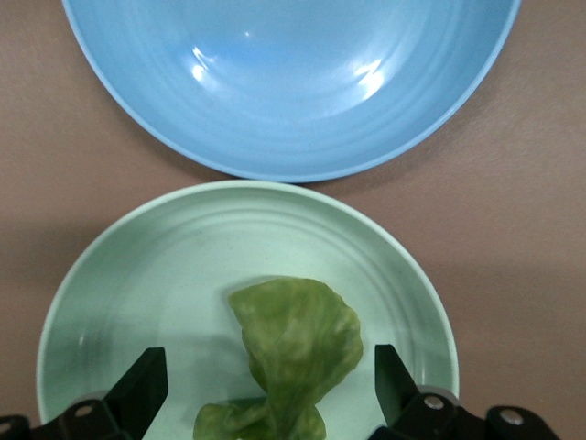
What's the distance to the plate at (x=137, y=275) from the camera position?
17.6 cm
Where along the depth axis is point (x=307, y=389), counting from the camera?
15.2 cm
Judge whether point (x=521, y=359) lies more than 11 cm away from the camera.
yes
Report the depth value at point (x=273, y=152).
16.7 cm
